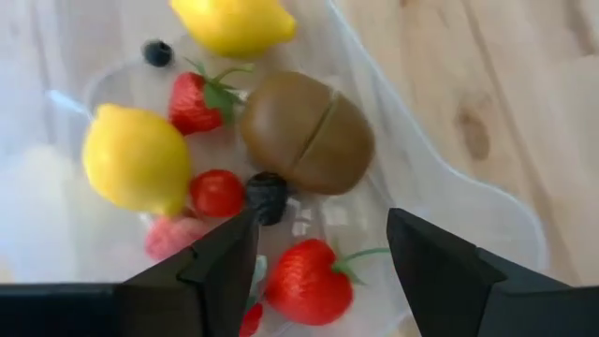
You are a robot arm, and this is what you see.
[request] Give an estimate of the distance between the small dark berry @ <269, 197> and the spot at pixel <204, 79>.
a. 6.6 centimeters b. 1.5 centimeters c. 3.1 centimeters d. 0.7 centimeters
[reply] a.
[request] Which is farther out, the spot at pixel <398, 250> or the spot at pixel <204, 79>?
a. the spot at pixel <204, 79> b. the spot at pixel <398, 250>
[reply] a.
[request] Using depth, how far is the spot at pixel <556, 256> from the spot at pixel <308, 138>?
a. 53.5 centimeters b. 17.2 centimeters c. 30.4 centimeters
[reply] b.
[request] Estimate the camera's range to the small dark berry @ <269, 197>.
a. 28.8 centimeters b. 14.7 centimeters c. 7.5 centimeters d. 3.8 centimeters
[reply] b.
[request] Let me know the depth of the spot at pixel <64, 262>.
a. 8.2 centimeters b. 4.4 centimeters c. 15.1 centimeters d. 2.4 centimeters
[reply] c.
